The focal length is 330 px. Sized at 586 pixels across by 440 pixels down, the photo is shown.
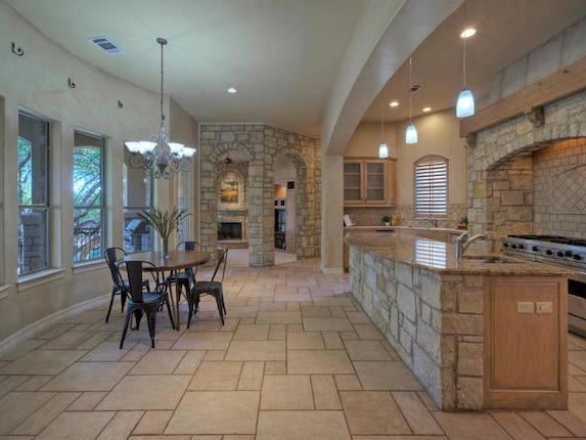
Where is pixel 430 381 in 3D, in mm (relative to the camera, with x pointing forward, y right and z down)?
(2252, 930, 1094)

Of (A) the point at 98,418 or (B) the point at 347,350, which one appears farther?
(B) the point at 347,350

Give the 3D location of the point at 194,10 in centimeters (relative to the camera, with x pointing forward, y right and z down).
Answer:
(312, -93, -199)

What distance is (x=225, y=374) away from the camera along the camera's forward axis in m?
2.54

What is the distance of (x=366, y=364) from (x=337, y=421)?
0.78 meters

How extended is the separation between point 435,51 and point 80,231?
16.6 ft

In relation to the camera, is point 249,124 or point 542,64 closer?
point 542,64

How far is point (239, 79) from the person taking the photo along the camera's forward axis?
15.6ft

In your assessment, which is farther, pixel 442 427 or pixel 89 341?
pixel 89 341

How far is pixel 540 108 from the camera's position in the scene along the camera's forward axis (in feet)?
12.1

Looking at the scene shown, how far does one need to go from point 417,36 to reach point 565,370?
2465 mm

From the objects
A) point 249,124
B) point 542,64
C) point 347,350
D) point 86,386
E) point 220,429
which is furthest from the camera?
point 249,124

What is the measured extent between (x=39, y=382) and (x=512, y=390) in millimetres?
3292

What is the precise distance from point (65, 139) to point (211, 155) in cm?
340

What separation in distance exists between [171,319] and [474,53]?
186 inches

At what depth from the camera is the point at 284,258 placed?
8.68 m

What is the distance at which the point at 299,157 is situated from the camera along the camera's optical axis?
8144 mm

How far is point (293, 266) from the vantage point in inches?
289

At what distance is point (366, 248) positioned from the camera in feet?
10.7

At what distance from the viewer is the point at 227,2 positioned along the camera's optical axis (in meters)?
3.00

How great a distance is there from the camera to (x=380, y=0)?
100 inches

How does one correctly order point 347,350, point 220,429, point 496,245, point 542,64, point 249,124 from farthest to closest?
point 249,124 → point 496,245 → point 542,64 → point 347,350 → point 220,429

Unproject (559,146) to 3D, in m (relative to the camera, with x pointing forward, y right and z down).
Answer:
(4.22, 3.37, -0.92)
